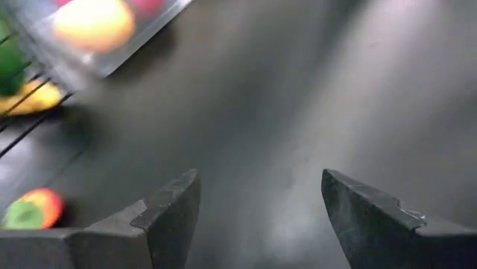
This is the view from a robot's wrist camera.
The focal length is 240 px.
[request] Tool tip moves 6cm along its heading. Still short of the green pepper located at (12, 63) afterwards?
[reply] yes
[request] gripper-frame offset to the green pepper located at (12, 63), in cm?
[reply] left 19.5cm, then up 4.5cm, then forward 10.4cm
